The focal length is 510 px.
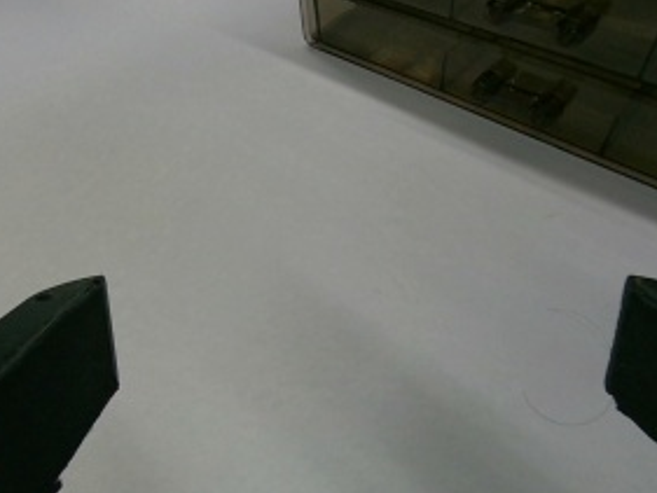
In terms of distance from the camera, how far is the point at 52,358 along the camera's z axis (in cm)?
6.9

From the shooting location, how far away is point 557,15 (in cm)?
17.1

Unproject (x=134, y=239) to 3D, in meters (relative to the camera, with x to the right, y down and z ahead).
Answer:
(-0.077, -0.003, 0.200)

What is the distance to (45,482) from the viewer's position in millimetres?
66

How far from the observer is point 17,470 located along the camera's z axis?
0.061 m

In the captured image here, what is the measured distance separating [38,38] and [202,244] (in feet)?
0.682

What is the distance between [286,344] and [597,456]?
94mm

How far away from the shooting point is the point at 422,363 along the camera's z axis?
158mm

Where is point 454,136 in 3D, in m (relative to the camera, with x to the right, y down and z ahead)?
(0.053, -0.046, 0.216)

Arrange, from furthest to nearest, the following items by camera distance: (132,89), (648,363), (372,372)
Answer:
(132,89), (372,372), (648,363)

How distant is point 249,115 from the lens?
9.38 inches

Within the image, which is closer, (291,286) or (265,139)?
(291,286)

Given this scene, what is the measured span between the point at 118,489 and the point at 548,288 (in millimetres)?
147

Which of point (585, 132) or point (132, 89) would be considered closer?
point (585, 132)

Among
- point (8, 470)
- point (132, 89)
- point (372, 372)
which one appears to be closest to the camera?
point (8, 470)

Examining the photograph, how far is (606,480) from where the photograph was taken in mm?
134

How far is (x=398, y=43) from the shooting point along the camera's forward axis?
0.747 ft

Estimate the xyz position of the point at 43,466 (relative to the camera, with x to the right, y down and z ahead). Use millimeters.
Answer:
(-38, 29, 66)

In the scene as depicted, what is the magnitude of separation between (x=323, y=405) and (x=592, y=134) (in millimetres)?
141

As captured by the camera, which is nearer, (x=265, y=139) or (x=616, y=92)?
(x=616, y=92)

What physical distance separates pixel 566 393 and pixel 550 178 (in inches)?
3.38

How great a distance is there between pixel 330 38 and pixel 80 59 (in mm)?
144

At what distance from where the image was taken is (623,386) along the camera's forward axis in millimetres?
86
